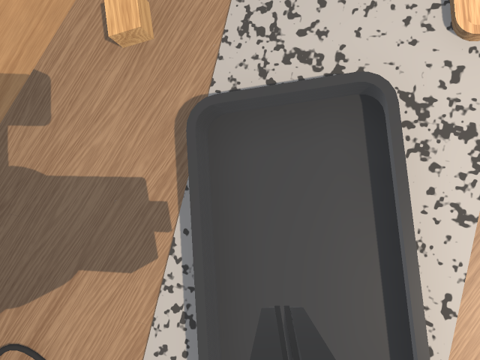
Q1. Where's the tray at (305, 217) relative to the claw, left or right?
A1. right

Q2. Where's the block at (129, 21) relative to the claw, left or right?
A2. left

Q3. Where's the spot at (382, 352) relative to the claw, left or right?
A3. right

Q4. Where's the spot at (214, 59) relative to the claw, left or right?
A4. left

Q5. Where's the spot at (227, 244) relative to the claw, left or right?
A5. left

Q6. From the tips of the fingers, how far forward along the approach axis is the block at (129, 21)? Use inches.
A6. approximately 12.0 in

